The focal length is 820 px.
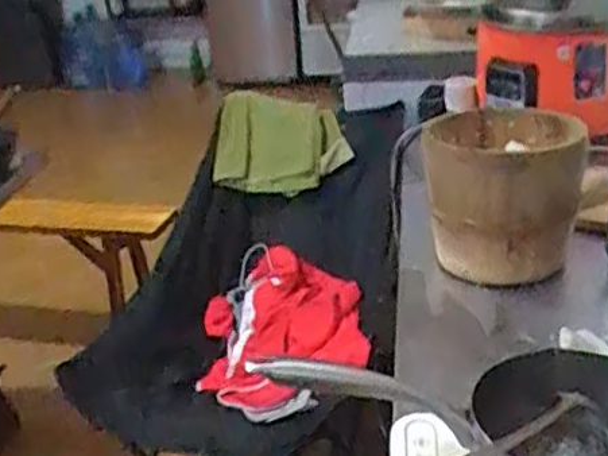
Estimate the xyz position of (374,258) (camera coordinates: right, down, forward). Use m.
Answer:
(0.142, 0.061, 1.655)

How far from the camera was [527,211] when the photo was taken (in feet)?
3.394

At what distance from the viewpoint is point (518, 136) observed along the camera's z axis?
1.181 m

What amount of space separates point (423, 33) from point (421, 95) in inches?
12.93

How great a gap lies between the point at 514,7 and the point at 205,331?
894 millimetres

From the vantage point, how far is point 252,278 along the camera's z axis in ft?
5.896

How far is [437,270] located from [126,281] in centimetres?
147.7

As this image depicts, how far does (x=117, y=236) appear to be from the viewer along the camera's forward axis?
2.205 metres

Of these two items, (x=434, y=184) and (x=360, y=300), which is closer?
(x=434, y=184)

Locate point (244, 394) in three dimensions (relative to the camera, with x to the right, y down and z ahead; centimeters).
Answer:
(-11.7, 32.8, 162.1)

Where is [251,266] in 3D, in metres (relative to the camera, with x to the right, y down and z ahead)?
(-0.116, 0.085, 1.813)

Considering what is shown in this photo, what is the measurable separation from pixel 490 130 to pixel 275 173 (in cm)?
75.9

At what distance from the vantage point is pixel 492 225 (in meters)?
1.076

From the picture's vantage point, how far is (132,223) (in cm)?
234.0

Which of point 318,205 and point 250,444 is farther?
point 318,205

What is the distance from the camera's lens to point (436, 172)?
3.668 feet

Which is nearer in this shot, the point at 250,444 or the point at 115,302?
the point at 250,444

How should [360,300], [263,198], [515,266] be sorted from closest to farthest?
1. [515,266]
2. [360,300]
3. [263,198]

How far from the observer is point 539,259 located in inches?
43.23

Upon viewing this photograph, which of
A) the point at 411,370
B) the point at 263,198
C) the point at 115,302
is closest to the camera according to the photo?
the point at 411,370

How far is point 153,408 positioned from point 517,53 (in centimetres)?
97.0

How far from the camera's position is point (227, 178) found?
6.602 ft

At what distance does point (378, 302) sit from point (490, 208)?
608 millimetres
